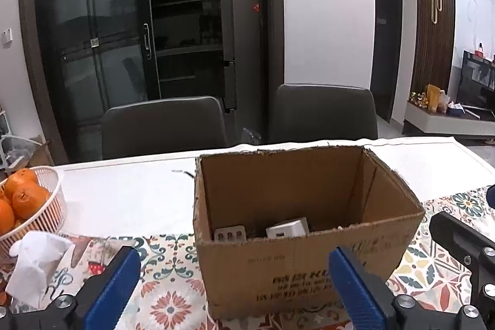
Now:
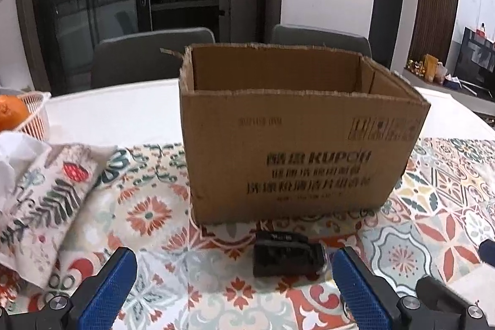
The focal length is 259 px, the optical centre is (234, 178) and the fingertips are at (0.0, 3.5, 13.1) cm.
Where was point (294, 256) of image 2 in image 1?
out of view
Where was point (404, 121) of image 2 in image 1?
[397, 234]
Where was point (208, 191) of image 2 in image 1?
[224, 302]
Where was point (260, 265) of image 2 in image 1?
out of view
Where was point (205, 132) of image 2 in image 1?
[219, 269]
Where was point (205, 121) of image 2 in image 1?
[219, 262]
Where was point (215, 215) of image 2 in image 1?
[230, 314]
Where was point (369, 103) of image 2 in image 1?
[364, 230]
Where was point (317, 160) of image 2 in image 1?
[317, 275]
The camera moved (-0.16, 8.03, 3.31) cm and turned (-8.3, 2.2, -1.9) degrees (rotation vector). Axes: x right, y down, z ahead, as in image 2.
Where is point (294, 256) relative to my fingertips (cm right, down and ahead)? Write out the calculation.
Match in image 1: out of view, so can't triangulate
Estimated depth: about 21.2 cm
Right of the camera: about 5.2 cm
Down from the camera: about 6.8 cm
Offset = (right, down, depth) - fingertips = (5.2, 6.8, 21.2) - (0.0, 3.5, 13.1) = (5.2, 3.3, 8.1) cm
Between the fingers? no
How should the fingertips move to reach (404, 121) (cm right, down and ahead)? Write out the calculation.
Match in image 1: (397, 234)
Lens distortion: too large to triangulate
Estimated depth: about 19.5 cm
Right of the camera: about 15.5 cm
Down from the camera: about -5.2 cm
Offset = (right, down, depth) - fingertips = (15.5, -5.2, 19.5) - (0.0, 3.5, 13.1) = (15.5, -8.7, 6.4) cm
Between the fingers? no
